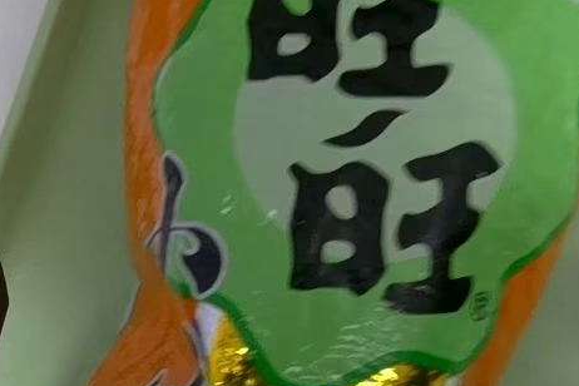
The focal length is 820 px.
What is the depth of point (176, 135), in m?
0.12
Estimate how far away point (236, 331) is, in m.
0.11
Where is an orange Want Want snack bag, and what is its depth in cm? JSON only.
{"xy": [406, 10], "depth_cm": 11.6}
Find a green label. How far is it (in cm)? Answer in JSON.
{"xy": [372, 88], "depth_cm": 11.5}
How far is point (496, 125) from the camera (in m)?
0.11
